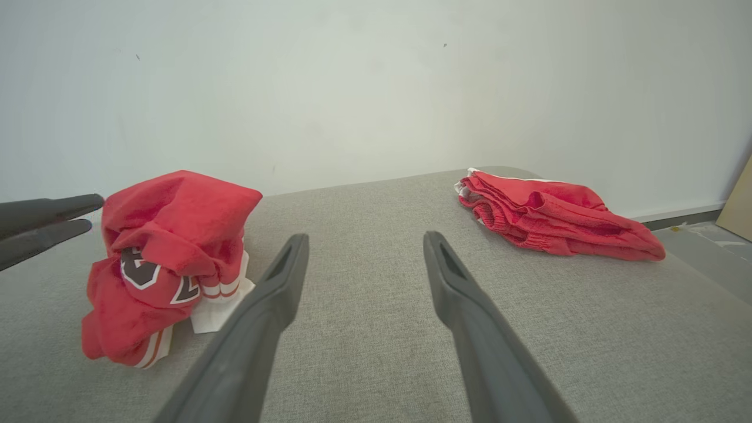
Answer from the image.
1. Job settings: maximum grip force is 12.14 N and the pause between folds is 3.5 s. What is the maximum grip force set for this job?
12.14 N
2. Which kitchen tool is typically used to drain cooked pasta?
A colander
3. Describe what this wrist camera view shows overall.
Two crumpled pieces of red fabric rest on a grey surface in front of a plain pale wall, one on the left and one on the right. The left one has white markings, and dark gripper fingers reach toward it from the left edge. Two more grey gripper fingers extend into the view from the bottom.
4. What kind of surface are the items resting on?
A flat grey, fabric-like surface
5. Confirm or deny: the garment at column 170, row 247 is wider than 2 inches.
Yep
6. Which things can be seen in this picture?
Two bunched-up red cloth items, grey gripper fingers, dark gripper fingers at the left, a grey surface and a pale wall.
